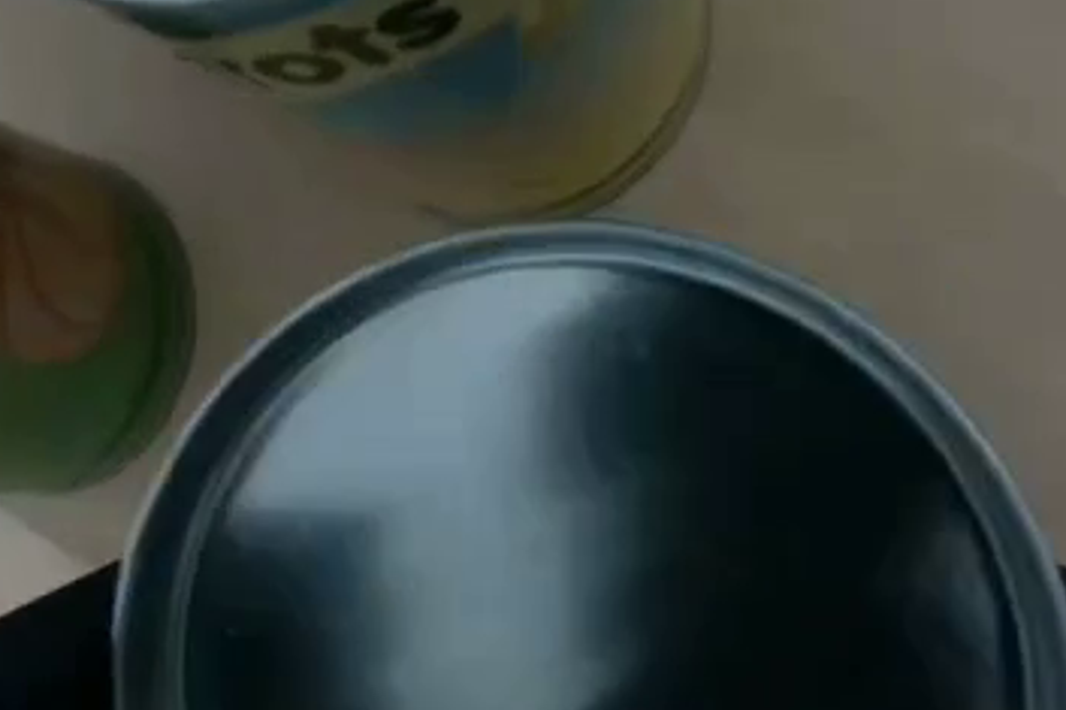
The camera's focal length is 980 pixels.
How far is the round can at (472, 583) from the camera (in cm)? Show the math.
Real size ≈ 7.4 cm
Edge pixels: (122, 583), (1058, 583)
Size in pixels = 1058 - 122 = 936 px
Distance = focal length * real size / size in pixels = 980 * 7.4 / 936 = 7.7 cm
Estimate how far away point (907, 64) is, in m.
0.156
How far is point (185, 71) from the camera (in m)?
0.186
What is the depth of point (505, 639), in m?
0.080
